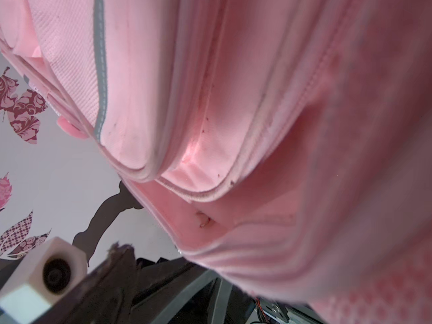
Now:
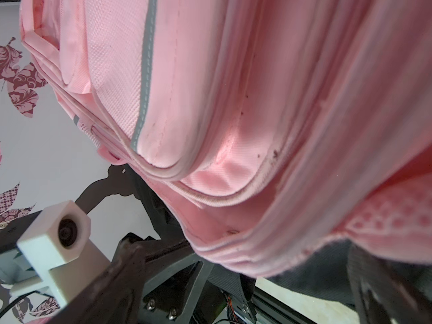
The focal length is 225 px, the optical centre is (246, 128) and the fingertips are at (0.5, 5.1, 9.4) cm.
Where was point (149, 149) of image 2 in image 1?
[113, 145]
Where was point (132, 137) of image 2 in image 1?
[94, 126]
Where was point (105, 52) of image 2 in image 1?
[53, 22]
